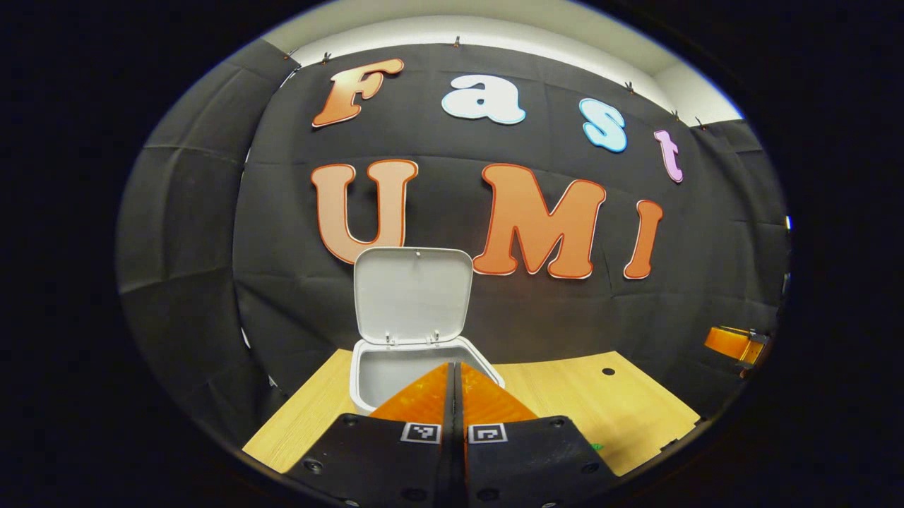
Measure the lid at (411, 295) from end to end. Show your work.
Real size ≈ 21.1 cm
Endpoints: (354, 295), (469, 295)
Size in pixels = 469 - 354 = 115 px
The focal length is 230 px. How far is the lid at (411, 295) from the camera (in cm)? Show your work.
Depth = focal length * real size / size in pixels = 230 * 21.1 / 115 = 42.2 cm
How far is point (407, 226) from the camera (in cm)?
55.1
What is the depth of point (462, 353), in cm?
42.4
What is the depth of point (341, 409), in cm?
43.9
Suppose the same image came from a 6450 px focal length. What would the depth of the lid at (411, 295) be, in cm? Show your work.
Depth = focal length * real size / size in pixels = 6450 * 21.1 / 115 = 1183.4 cm
